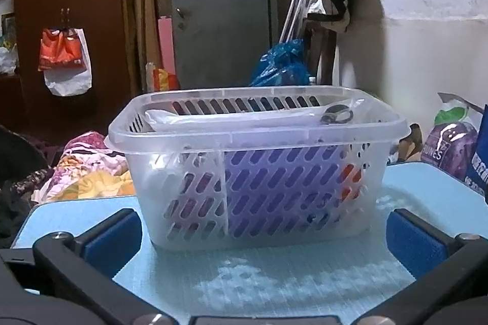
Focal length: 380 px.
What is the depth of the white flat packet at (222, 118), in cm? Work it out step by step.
Real size ≈ 21.3 cm
Endpoints: (147, 122), (354, 112)
Size in the image = √((354 - 147)² + (122 - 112)²) = 207 px
Depth = focal length × real size / size in the image = 380 × 21.3 / 207 = 39.1 cm
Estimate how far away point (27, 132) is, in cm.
220.7
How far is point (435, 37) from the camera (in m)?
1.078
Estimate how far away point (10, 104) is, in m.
2.133
